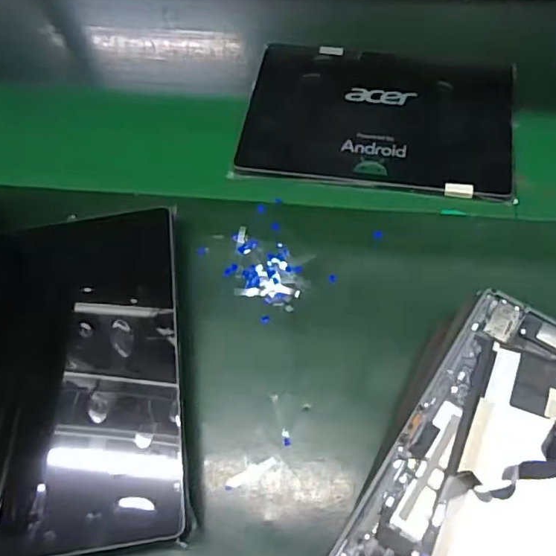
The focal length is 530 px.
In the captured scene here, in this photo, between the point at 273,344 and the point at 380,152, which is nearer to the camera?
the point at 273,344

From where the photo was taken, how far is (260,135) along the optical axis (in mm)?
513

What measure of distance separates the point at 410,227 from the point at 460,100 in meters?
0.149

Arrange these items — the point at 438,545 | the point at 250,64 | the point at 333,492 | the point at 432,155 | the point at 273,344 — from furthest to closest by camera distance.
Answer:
1. the point at 250,64
2. the point at 432,155
3. the point at 273,344
4. the point at 333,492
5. the point at 438,545

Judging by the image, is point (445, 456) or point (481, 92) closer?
point (445, 456)

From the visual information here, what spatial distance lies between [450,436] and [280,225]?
0.228m

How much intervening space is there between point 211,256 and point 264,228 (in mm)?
52

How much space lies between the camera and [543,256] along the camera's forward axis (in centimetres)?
43.3

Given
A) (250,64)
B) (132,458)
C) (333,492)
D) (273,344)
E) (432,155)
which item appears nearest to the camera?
(333,492)

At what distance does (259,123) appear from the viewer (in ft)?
1.700

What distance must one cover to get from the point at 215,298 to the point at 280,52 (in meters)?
0.274

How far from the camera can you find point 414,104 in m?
0.511

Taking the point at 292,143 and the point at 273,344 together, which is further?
the point at 292,143

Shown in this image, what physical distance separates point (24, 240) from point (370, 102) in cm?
35.2

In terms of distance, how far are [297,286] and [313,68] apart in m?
0.237

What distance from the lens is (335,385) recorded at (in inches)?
16.12

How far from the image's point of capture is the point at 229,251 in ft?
1.531

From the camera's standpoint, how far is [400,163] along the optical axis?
48.1cm

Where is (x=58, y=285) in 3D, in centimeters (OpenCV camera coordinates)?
(-21.9, 0.8, 56.9)

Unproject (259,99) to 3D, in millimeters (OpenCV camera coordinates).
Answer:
(-14, -175, 531)

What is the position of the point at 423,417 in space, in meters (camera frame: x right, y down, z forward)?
(0.098, 0.092, 0.342)

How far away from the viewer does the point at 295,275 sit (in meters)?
0.450

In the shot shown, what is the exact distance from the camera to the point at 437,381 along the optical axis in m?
0.352
